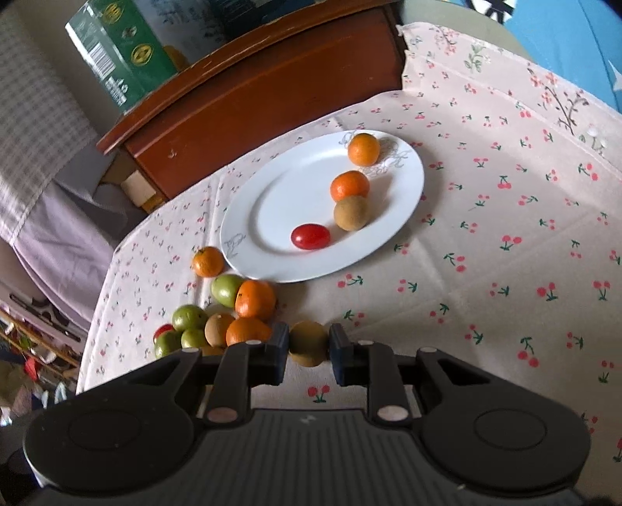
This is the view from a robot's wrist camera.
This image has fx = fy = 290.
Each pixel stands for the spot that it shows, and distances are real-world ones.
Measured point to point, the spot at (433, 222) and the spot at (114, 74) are 43.5 cm apart.
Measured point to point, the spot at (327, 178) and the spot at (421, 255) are 13.8 cm apart.
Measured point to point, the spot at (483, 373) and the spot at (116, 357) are 34.4 cm apart.
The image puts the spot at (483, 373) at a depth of 6.7 cm.
